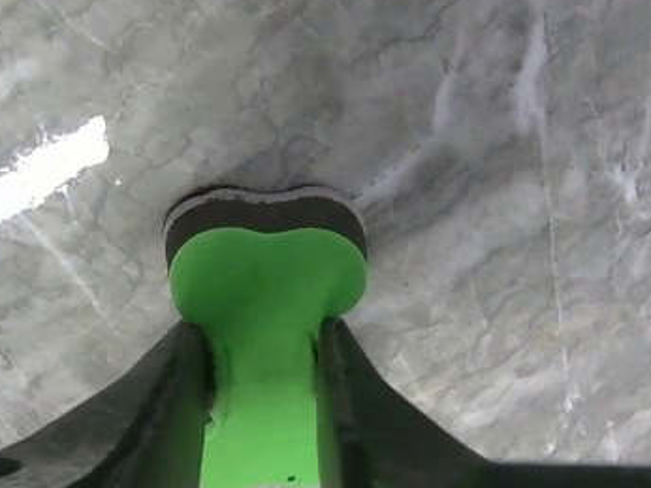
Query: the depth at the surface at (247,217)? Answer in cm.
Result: 13.0
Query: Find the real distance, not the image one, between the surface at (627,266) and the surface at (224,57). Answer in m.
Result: 0.101
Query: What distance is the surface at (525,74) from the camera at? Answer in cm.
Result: 13.4
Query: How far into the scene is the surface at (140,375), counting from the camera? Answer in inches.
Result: 4.2
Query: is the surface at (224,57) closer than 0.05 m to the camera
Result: No
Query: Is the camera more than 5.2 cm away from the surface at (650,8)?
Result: Yes
